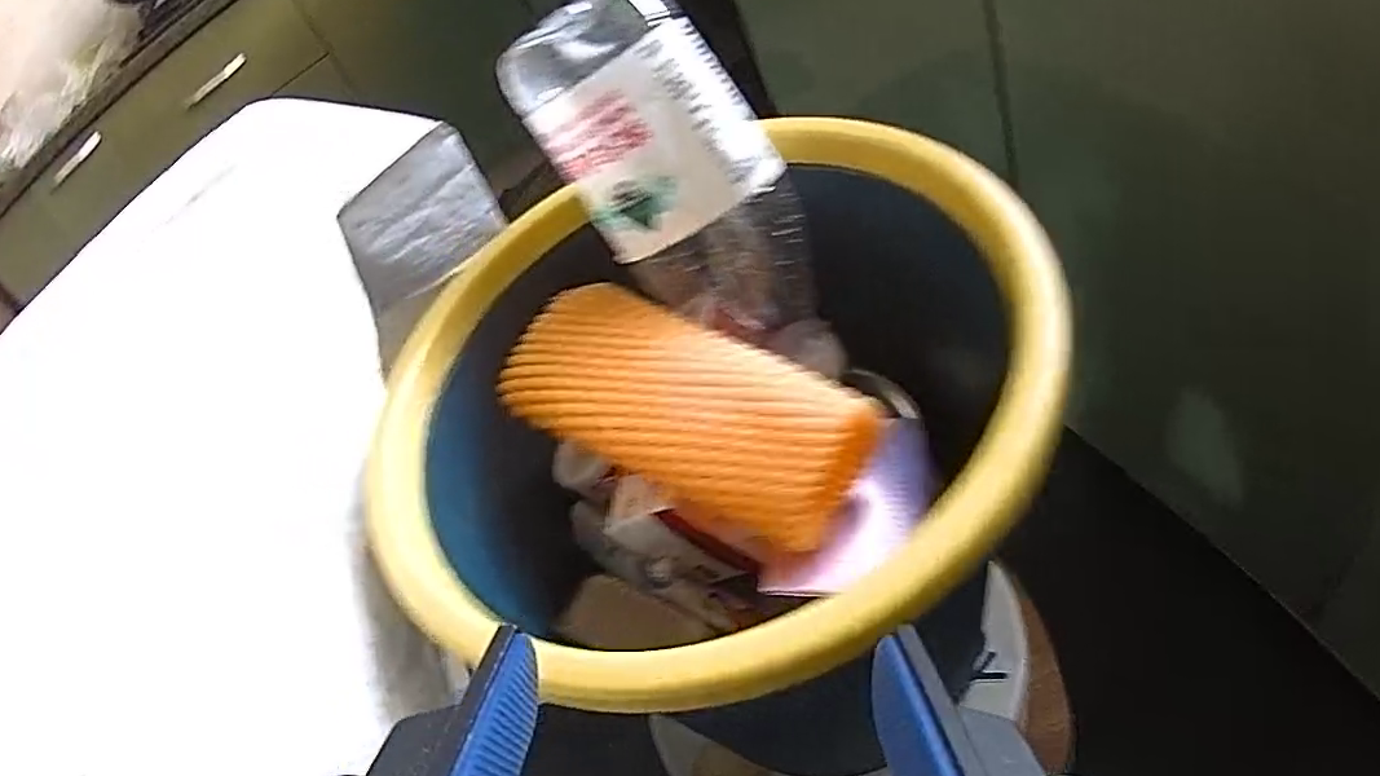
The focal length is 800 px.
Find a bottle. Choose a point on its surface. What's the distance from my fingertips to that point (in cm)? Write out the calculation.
Where the fingertips would meet: at (708, 670), depth ≈ 12.9 cm
Bottle: at (614, 84), depth ≈ 24.4 cm
Forward = object depth - fingertip depth = 24.4 - 12.9 = 11.5 cm
Right of the fingertips ≈ -3.0 cm
Down from the fingertips ≈ -15.8 cm
Straight-line distance = sqrt(forward^2 + right^2 + down^2) = sqrt(11.5^2 + (-3.0)^2 + (-15.8)^2) = 19.8 cm
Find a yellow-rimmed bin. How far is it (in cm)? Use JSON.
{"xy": [944, 294], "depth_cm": 27.1}
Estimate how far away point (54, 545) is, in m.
0.238
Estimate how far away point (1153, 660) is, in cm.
68.8
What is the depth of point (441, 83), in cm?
147.3
